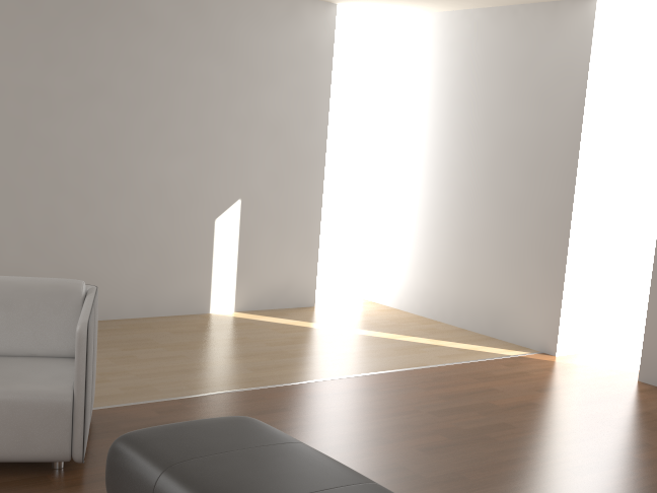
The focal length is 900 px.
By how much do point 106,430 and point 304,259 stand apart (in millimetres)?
3636

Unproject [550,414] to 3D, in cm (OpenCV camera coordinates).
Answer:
(128, 97, 517)

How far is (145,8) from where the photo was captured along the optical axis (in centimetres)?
660

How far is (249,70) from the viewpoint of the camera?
7.19m

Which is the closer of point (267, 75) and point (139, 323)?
point (139, 323)

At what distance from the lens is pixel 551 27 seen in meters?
6.69

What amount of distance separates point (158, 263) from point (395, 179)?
2.35 metres

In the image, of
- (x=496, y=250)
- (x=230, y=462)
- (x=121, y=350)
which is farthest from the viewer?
(x=496, y=250)

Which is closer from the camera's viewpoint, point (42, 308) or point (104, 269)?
point (42, 308)

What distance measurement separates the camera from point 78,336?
366 centimetres

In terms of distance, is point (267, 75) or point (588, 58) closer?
point (588, 58)

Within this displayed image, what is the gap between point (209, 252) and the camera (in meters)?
7.20

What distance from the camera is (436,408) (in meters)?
5.12

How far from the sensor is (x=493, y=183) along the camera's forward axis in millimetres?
7165

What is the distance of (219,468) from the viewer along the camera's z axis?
303cm

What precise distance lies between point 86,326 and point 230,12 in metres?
3.98

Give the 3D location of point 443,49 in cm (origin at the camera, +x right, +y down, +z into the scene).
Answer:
(96, -165, 759)

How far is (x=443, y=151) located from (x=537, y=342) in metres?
1.83

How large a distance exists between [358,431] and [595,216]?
3.03 meters

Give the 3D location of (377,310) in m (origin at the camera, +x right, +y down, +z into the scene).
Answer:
(0.43, 0.57, 7.94)

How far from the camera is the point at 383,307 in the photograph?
26.6 ft

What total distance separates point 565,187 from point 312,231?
2232mm

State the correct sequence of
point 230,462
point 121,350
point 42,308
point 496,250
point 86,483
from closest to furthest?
point 230,462 → point 86,483 → point 42,308 → point 121,350 → point 496,250
